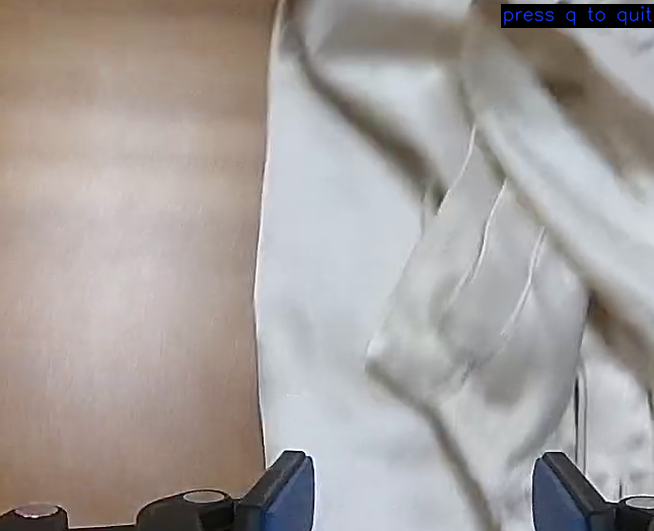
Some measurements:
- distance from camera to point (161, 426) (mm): 233
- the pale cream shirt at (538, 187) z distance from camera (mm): 271
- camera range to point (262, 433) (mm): 238
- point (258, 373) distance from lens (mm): 245
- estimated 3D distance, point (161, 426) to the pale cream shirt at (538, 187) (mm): 158
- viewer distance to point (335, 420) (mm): 238
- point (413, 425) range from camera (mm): 241
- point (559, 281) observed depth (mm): 264
